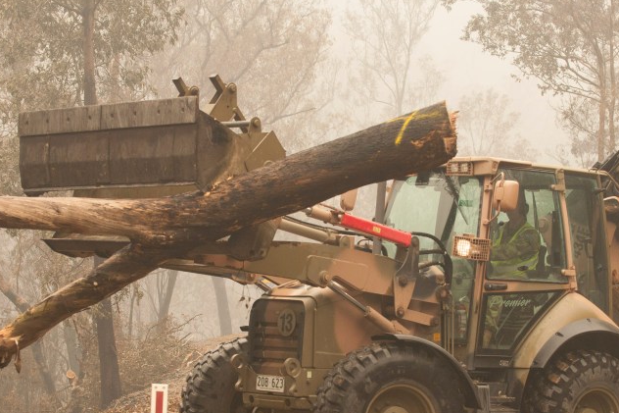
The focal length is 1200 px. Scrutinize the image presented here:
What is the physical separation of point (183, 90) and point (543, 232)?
3692 millimetres

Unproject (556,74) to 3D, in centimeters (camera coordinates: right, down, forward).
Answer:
(980, -523, 4779)

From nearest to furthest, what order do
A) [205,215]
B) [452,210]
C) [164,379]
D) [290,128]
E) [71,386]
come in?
[205,215] < [452,210] < [164,379] < [71,386] < [290,128]

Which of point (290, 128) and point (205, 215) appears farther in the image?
point (290, 128)

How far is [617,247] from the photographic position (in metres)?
12.4

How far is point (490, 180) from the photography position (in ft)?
35.5

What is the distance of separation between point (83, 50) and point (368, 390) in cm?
2611

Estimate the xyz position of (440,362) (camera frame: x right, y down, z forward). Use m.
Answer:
(1.09, 1.29, 9.93)

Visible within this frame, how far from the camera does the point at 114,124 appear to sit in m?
9.54

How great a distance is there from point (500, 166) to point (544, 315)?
1.43m

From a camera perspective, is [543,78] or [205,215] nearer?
[205,215]

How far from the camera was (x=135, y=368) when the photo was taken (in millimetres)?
34818

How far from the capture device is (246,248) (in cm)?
981

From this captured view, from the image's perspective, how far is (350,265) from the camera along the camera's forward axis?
10232mm

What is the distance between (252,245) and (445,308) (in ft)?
6.54

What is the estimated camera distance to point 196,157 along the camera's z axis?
9.34m

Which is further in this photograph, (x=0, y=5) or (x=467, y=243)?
(x=0, y=5)

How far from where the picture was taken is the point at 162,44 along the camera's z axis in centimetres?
3612

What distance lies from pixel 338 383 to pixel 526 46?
134ft

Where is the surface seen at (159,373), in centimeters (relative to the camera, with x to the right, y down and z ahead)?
(-435, 482, 3476)

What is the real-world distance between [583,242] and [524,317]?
45.7 inches

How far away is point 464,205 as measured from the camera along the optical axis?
1094cm

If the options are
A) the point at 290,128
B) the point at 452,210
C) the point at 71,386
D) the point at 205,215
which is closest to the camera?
the point at 205,215
